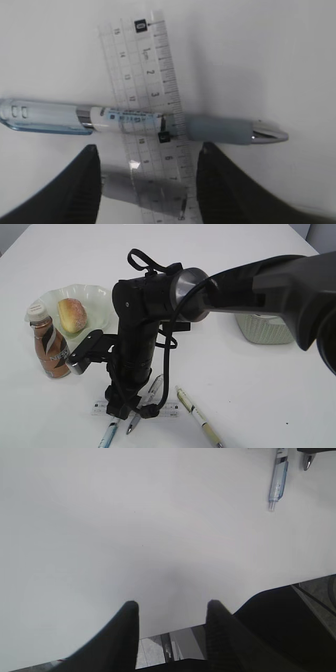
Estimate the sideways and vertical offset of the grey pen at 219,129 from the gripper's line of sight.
3.2 cm right, 0.5 cm up
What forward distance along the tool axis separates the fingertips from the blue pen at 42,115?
Approximately 2.2 cm
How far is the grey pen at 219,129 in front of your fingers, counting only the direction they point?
Approximately 0.9 cm
